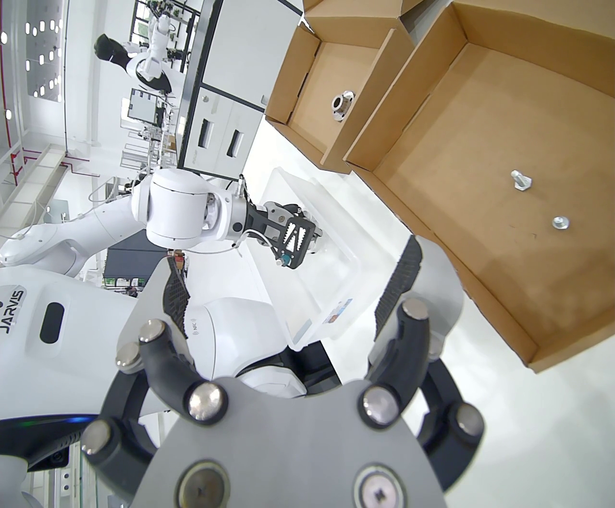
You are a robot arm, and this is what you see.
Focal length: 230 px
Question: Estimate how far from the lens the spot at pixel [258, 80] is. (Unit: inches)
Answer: Around 35.0 in

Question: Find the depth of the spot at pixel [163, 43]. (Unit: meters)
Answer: Around 1.475 m

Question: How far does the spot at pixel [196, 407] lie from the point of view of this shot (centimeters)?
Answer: Around 5.5 cm

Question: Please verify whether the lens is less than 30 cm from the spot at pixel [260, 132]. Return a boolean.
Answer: False

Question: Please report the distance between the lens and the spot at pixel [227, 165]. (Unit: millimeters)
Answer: Around 1078 mm

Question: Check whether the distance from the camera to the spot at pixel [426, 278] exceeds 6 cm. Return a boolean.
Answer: True

